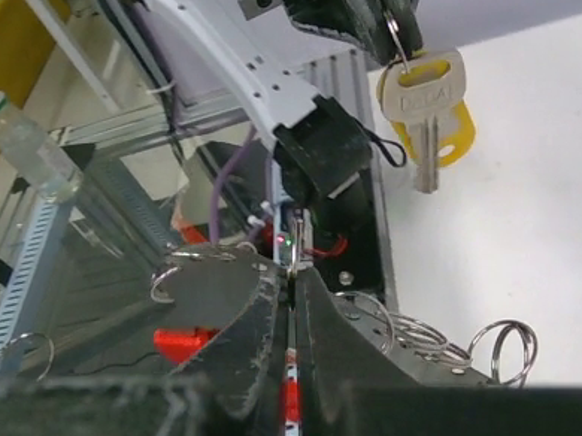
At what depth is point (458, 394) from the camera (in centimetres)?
3.4

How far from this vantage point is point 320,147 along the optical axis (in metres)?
0.52

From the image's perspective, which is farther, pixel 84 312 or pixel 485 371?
pixel 84 312

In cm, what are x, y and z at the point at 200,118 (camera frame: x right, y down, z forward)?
(-13.1, -14.4, 84.4)

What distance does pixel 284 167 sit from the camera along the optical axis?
1.764ft

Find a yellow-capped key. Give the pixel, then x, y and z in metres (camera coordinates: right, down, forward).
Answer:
(423, 114), at (0.037, -0.029, 0.161)

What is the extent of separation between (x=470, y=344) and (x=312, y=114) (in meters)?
0.24

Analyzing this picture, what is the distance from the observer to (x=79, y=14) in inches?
119.92

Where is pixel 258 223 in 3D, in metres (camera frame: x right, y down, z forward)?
(-0.036, 0.006, 0.662)

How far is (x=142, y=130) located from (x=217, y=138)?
12.3cm

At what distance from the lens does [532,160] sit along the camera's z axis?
1.939 feet

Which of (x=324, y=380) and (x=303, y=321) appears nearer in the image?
(x=324, y=380)

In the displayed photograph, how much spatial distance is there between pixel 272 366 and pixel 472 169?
0.56 meters

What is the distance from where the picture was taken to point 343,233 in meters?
0.60

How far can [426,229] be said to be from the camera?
0.58 meters

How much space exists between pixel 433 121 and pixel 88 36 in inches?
117.60

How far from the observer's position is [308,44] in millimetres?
823

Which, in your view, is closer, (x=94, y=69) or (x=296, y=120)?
(x=296, y=120)
